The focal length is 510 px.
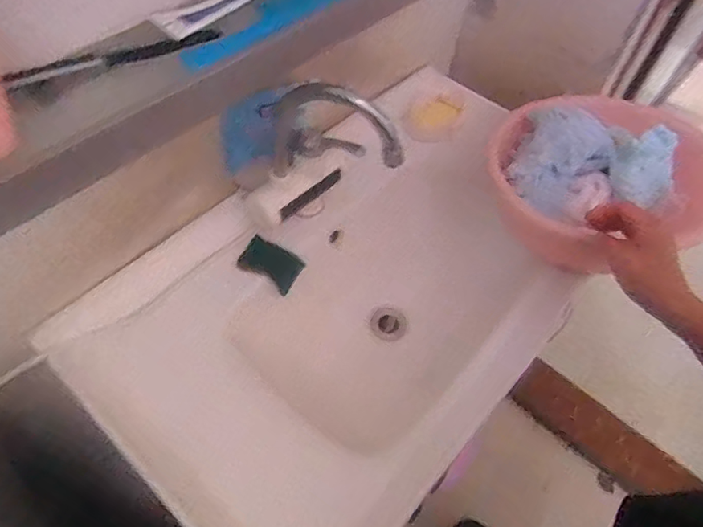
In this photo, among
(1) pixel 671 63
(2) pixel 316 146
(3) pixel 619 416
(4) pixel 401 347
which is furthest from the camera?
(1) pixel 671 63

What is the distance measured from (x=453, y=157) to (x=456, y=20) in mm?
329

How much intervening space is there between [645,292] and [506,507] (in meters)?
1.049

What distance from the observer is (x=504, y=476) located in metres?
1.378

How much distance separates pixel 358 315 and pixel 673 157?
49.8cm

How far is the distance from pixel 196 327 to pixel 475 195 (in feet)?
1.688

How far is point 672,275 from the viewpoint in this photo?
0.502 meters

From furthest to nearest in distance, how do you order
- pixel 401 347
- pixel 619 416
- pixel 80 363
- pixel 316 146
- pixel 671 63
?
pixel 671 63, pixel 619 416, pixel 401 347, pixel 316 146, pixel 80 363

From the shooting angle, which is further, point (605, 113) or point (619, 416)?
point (619, 416)

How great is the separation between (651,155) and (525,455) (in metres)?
0.973

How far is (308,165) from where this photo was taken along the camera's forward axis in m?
0.697

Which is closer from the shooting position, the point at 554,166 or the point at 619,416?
the point at 554,166

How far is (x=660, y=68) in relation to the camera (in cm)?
199.7

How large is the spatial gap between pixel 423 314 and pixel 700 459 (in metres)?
0.948

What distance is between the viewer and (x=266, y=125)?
0.654m

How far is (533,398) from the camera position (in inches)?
55.83

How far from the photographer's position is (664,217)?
70.2cm

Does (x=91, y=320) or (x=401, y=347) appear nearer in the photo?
(x=91, y=320)

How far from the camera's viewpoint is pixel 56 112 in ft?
1.324

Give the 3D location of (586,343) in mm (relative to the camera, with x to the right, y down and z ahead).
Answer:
(625, 213, 1351)

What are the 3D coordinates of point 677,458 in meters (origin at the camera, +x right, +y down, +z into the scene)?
(0.833, 0.498, 1.296)

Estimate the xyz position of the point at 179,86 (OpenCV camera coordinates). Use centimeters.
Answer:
(-15.1, -15.6, 44.7)

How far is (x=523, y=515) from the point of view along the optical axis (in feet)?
4.391
